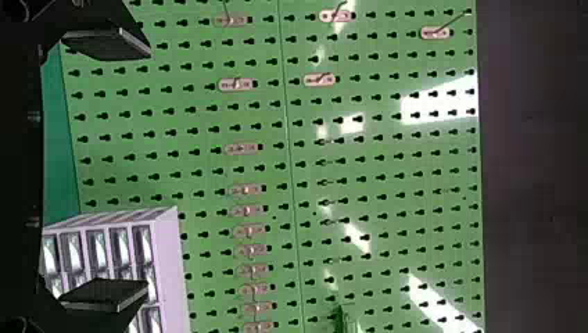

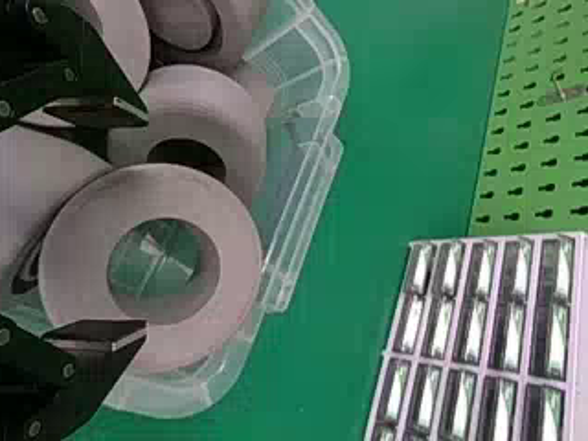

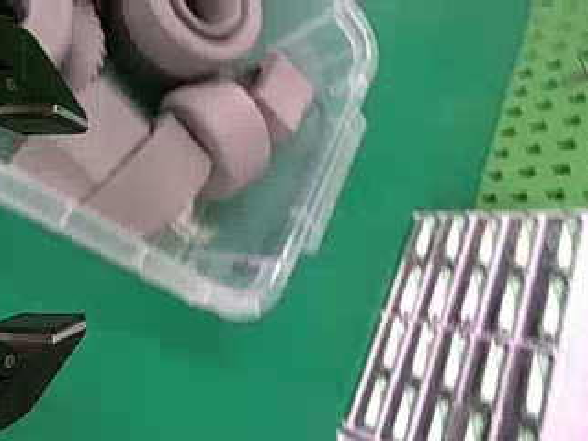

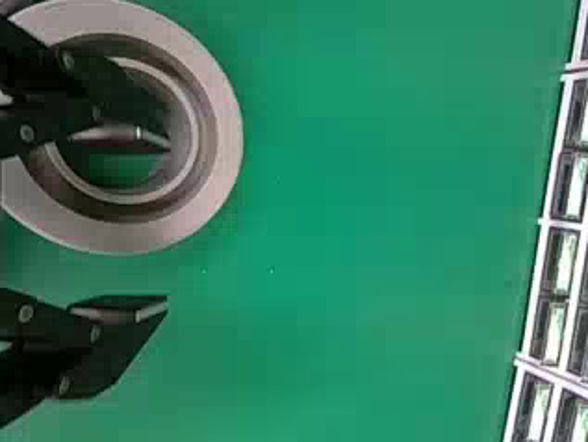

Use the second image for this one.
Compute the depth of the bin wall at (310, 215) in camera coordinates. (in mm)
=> The range from the camera to the bin wall at (310, 215) is 271 mm.
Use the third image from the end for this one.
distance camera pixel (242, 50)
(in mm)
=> Measured from the camera, pixel (242, 50) is 264 mm away.
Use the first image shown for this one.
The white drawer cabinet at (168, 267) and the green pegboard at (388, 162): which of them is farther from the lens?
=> From the camera's viewpoint, the farther of the white drawer cabinet at (168, 267) and the green pegboard at (388, 162) is the green pegboard.
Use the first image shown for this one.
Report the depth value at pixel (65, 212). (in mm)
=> The distance from the camera to pixel (65, 212) is 643 mm.
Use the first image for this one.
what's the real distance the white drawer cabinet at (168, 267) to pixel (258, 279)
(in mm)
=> The vector from the white drawer cabinet at (168, 267) to pixel (258, 279) has a length of 223 mm.
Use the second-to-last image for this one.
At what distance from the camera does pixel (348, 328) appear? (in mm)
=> Looking through the camera, pixel (348, 328) is about 543 mm away.
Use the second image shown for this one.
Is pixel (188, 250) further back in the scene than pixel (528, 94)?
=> No.
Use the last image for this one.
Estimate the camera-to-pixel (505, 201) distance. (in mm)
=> The camera sees pixel (505, 201) at a depth of 393 mm.
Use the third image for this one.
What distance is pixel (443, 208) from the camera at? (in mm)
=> In camera coordinates, pixel (443, 208) has a depth of 693 mm.
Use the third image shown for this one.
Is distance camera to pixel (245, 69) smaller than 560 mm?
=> Yes.
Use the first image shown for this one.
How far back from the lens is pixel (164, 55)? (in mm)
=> Relative to the camera, pixel (164, 55) sits at a depth of 687 mm.
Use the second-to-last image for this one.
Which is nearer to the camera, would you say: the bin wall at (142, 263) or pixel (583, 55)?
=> Weighing the bin wall at (142, 263) against pixel (583, 55) for camera distance, the nearer is the bin wall at (142, 263).
